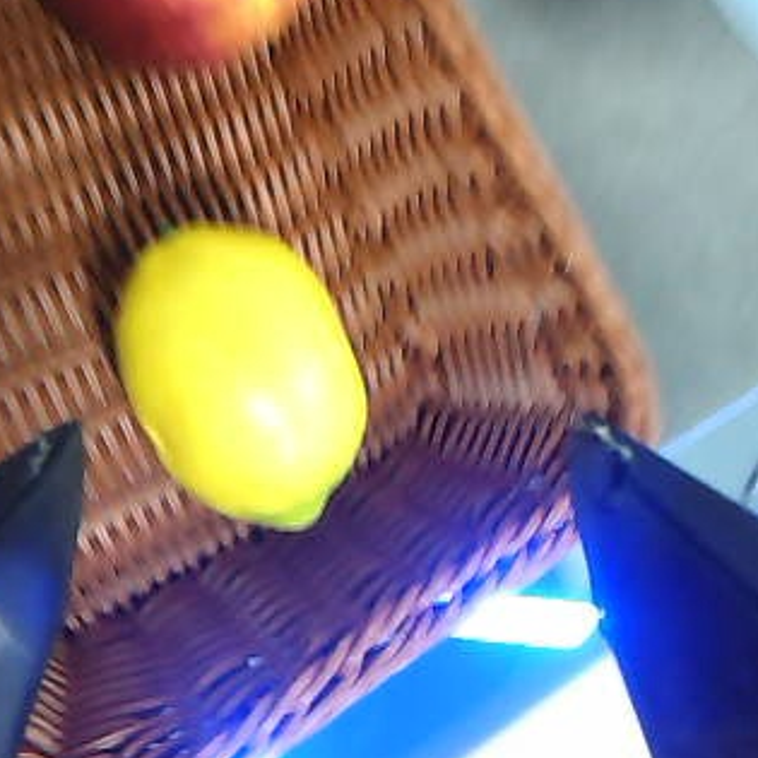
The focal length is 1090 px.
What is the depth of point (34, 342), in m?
0.295
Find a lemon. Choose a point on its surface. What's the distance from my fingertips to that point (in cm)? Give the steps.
Where the fingertips would meet: at (330, 455), depth: about 13.3 cm
Lemon: at (241, 376), depth: about 25.8 cm
Forward = object depth - fingertip depth = 25.8 - 13.3 = 12.5 cm
Right of the fingertips: about -2.1 cm
Down from the fingertips: about 0.7 cm
Straight-line distance = sqrt(forward^2 + right^2 + down^2) = sqrt(12.5^2 + (-2.1)^2 + 0.7^2) = 12.7 cm
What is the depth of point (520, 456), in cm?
30.1
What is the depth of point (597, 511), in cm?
10.2
